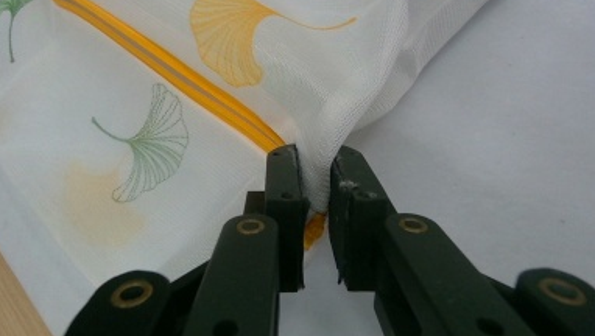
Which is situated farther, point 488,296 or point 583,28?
point 583,28

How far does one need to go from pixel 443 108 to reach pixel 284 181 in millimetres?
77

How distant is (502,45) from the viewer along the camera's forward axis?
12.9 centimetres

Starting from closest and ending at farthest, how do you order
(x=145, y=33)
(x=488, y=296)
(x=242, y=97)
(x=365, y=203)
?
(x=488, y=296), (x=365, y=203), (x=242, y=97), (x=145, y=33)

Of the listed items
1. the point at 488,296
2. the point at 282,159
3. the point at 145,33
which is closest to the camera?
the point at 488,296

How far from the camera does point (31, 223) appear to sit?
17.0cm

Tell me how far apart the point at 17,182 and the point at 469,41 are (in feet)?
0.764

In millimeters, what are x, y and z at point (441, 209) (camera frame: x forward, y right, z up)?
(118, 50, -14)

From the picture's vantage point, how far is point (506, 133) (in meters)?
0.120

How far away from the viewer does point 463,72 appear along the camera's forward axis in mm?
130

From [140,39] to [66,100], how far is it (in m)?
0.057

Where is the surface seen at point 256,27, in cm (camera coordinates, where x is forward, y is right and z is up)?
(15.4, -1.9, 6.5)

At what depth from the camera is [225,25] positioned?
16.2 cm

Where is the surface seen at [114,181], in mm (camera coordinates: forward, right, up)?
(163, -89, -6)

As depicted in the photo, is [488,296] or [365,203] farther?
[365,203]

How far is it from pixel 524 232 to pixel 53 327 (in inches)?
7.55

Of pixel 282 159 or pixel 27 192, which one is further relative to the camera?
pixel 27 192

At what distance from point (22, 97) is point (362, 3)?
0.667 feet

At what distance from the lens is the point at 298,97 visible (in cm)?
12.3

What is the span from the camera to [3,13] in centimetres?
22.3

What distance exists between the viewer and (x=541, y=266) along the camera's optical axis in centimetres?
10.6

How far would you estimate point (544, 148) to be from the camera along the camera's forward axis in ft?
0.379
